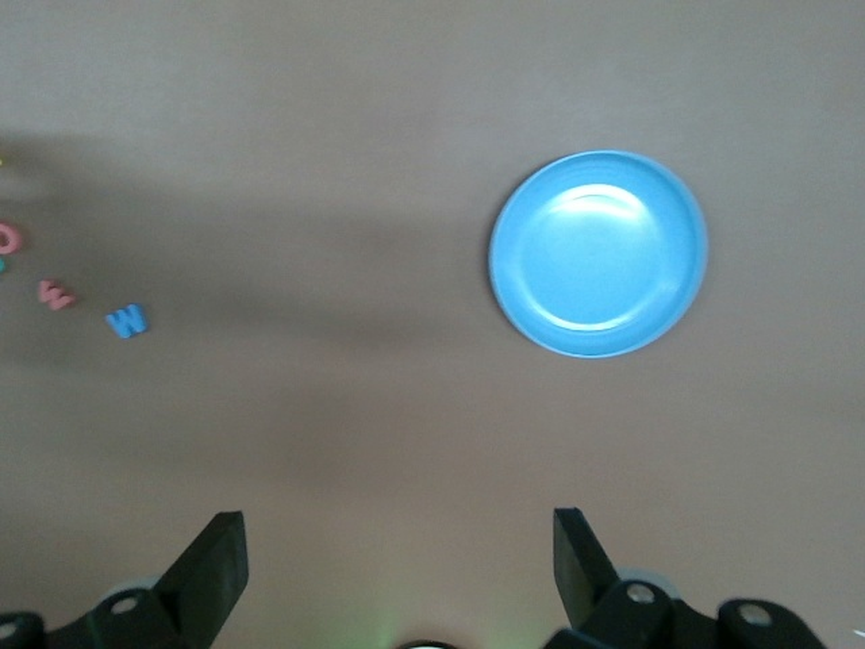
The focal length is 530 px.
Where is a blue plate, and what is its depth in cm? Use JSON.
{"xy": [599, 246], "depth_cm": 50.6}
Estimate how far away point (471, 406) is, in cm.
56.9
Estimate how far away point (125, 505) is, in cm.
65.2
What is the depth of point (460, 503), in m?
0.603
